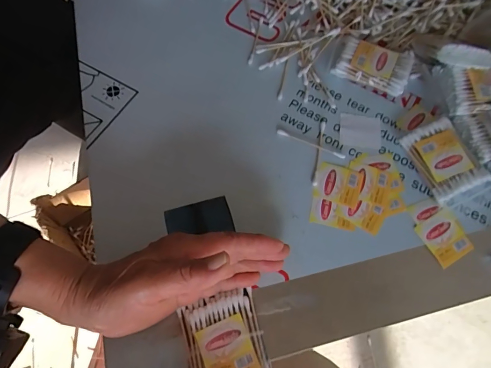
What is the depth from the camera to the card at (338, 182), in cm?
33.7
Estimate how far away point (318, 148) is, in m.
0.35
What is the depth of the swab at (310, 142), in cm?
35.3
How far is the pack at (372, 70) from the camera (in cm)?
37.8
